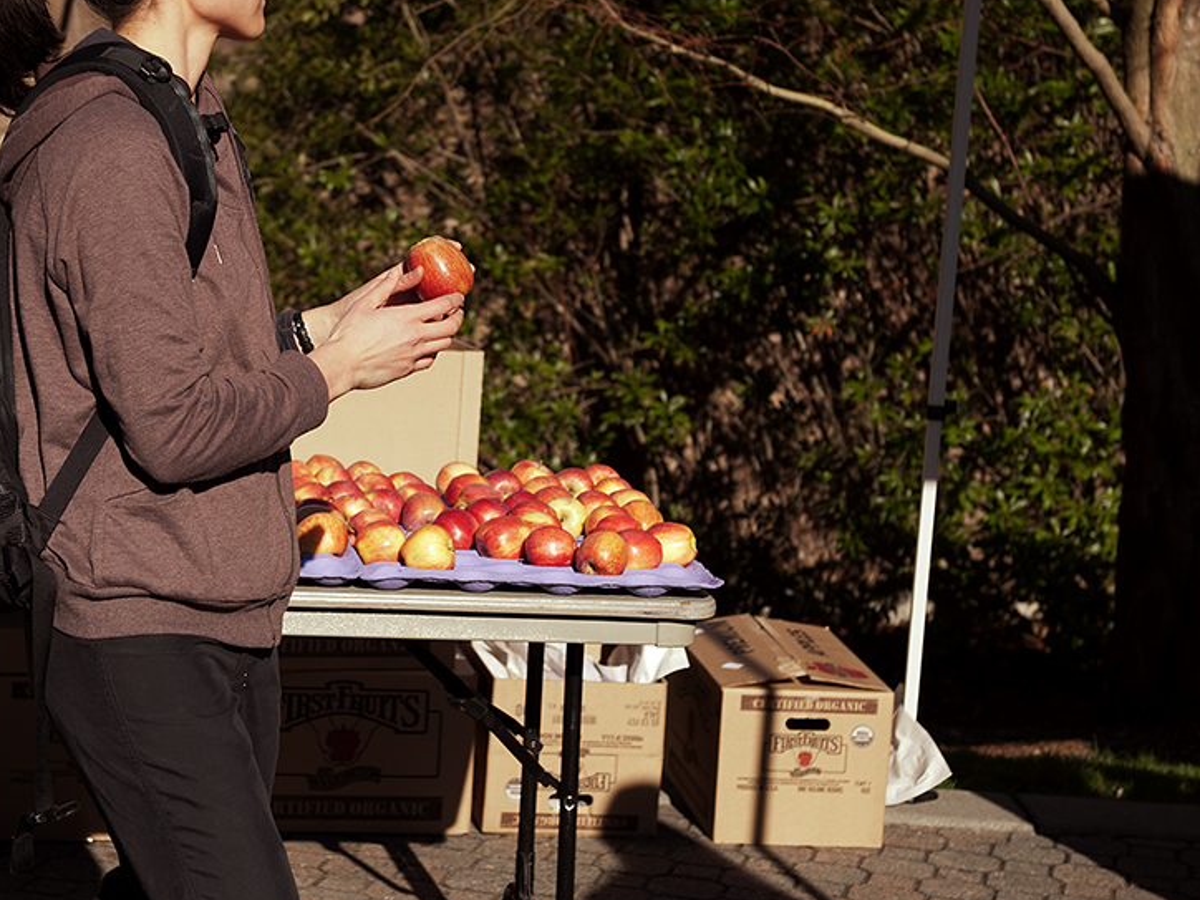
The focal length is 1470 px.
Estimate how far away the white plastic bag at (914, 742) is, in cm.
451.2
